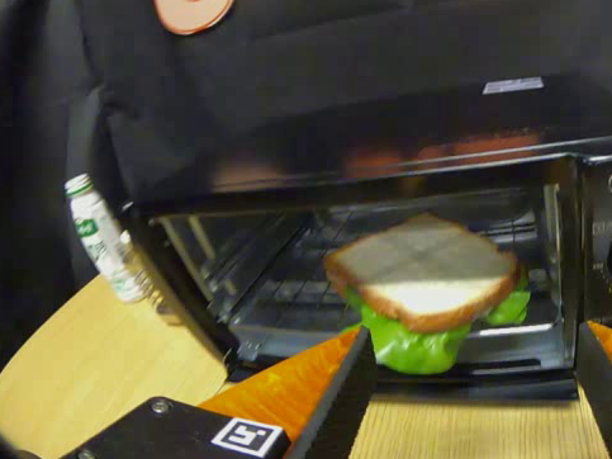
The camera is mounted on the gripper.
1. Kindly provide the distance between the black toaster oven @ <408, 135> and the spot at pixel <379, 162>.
43 mm
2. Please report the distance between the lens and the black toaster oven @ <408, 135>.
206 mm
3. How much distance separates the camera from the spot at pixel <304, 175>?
189 mm
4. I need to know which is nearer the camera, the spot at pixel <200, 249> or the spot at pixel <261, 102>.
The spot at pixel <200, 249>
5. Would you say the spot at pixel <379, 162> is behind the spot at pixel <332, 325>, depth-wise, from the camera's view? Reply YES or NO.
NO
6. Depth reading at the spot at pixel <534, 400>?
194 mm
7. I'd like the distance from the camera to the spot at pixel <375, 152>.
193 mm
